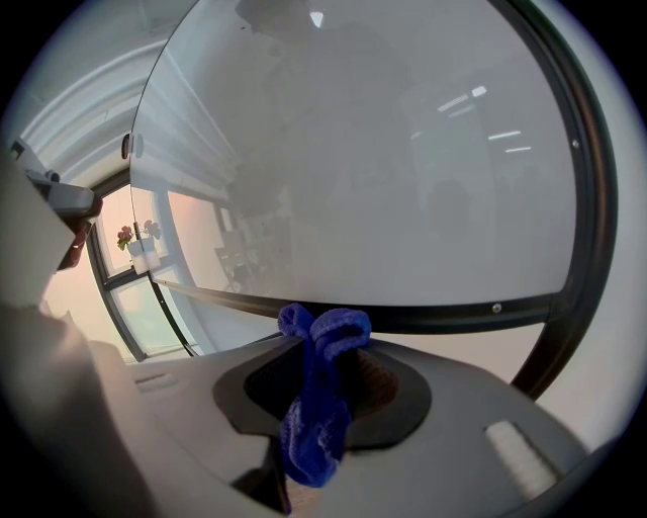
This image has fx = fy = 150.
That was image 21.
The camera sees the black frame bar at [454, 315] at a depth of 78 mm.
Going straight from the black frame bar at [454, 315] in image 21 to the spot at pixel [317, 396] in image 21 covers 106 mm.
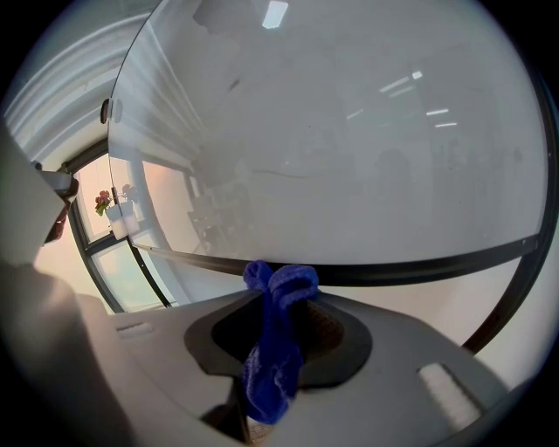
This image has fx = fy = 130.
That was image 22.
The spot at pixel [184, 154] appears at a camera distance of 108 mm.
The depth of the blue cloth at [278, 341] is 84 mm.
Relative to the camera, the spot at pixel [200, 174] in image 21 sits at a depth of 116 mm.
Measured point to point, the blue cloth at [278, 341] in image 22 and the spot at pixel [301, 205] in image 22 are 106 mm apart.
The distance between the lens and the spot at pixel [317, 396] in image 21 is 85 mm.
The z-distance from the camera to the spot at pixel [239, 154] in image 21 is 91 mm.
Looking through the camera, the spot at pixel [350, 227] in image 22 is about 76 mm away.
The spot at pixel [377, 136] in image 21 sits 55 mm from the camera.
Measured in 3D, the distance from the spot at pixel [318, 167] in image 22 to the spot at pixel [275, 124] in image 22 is 38 mm.
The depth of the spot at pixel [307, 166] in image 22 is 72 mm.
